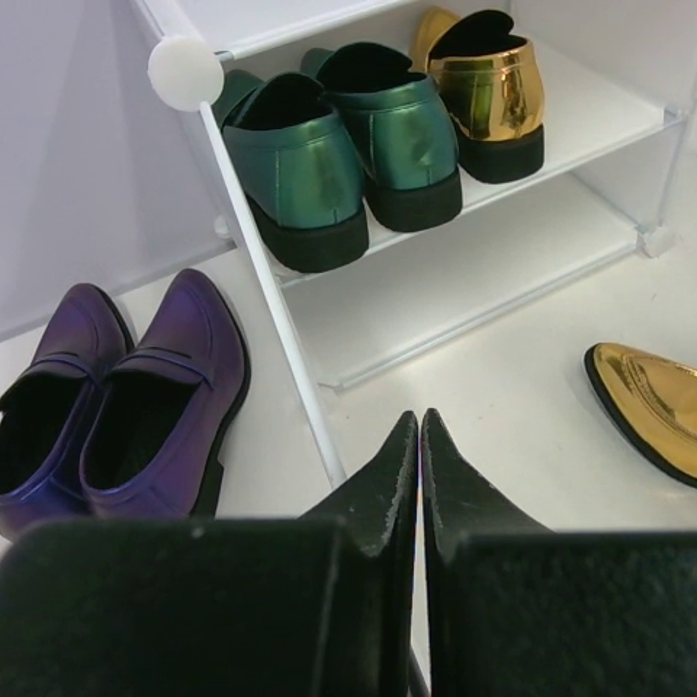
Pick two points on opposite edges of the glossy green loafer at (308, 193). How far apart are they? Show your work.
Physical size: about 14.2 cm
Edges: (265, 83), (337, 265)
Size in pixels = sqrt((337 - 265)^2 + (265 - 83)^2) = 196 px
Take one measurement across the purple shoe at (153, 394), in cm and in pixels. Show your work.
Physical size: about 10.7 cm
Edges: (108, 382), (233, 416)
Size in pixels = sqrt((233 - 108)^2 + (416 - 382)^2) = 130 px
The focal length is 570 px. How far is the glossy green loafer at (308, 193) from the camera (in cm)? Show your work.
Depth = focal length * physical size / size in pixels = 570 * 14.2 / 196 = 41.3 cm
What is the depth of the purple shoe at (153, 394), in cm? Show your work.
Depth = focal length * physical size / size in pixels = 570 * 10.7 / 130 = 46.9 cm
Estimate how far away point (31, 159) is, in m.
0.552
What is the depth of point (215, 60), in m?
0.301
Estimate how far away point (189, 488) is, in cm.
44.3
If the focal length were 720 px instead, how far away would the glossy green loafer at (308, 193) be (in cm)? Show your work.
Depth = focal length * physical size / size in pixels = 720 * 14.2 / 196 = 52.2 cm
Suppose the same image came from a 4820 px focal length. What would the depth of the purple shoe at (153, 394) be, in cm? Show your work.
Depth = focal length * physical size / size in pixels = 4820 * 10.7 / 130 = 396.7 cm
